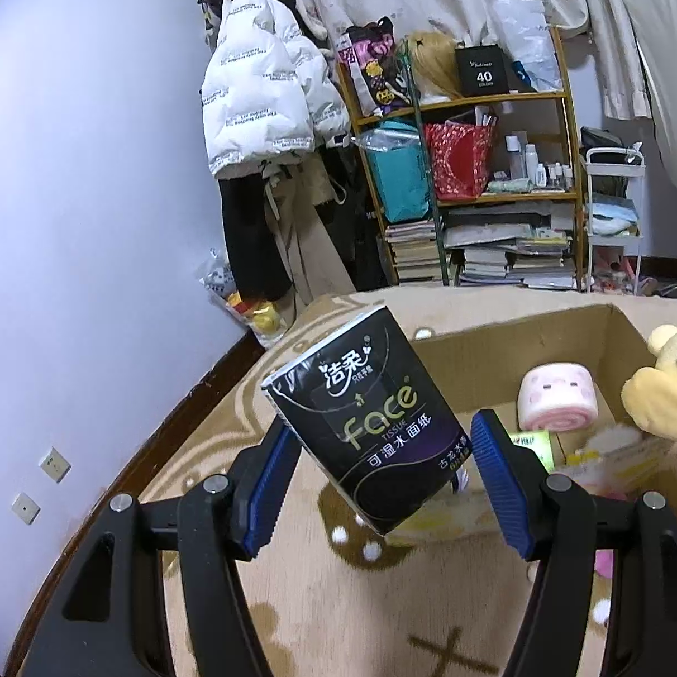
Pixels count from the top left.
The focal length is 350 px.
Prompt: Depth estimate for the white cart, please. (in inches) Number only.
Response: 34.8

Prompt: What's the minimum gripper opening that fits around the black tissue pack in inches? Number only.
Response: 1.8

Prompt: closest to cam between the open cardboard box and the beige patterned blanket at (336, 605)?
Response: beige patterned blanket

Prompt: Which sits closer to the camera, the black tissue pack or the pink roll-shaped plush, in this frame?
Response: black tissue pack

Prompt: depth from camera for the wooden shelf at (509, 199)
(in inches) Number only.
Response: 38.9

